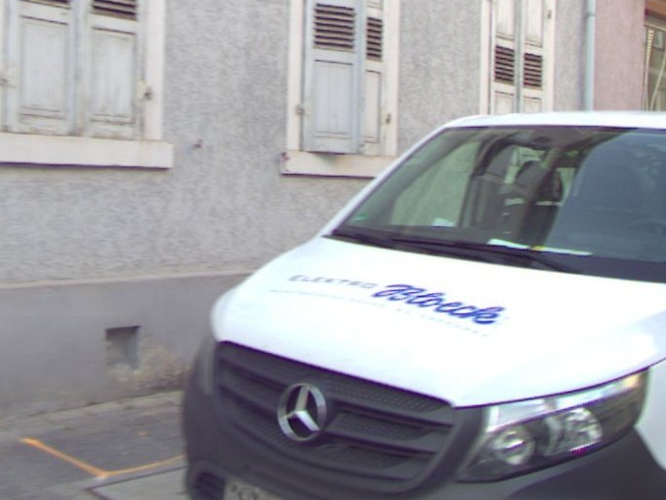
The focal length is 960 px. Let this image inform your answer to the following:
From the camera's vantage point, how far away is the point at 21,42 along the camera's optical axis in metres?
5.32

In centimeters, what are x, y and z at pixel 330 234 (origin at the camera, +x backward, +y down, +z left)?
(-430, -7, 3)

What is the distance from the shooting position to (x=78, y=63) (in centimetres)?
562

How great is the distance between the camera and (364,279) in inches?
143

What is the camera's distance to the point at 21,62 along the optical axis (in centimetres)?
532

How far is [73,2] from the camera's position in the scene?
556cm

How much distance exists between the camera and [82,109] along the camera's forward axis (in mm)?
5669

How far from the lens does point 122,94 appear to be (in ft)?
19.5

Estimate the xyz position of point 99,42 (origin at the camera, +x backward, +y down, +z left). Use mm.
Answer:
(-5730, -1237, 1442)

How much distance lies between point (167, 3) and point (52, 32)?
3.08 feet

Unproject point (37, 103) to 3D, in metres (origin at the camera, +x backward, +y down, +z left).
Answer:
(-5.42, -0.82, 1.74)

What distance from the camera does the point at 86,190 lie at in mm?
5736

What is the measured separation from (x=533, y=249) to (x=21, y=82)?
3.14 m

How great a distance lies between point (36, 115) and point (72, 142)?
29 cm

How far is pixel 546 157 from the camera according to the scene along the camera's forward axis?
14.8 feet
